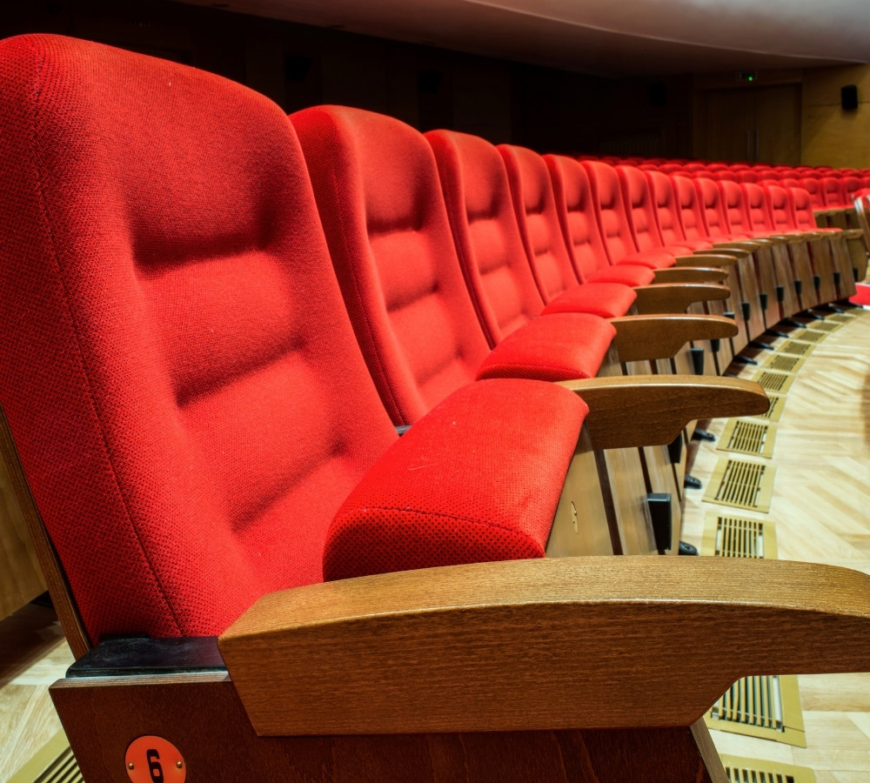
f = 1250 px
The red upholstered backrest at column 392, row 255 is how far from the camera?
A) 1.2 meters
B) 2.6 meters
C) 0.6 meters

B

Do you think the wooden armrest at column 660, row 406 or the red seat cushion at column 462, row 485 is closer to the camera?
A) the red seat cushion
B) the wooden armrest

A

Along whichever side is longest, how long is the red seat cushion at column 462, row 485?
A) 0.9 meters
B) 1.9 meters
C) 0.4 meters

C

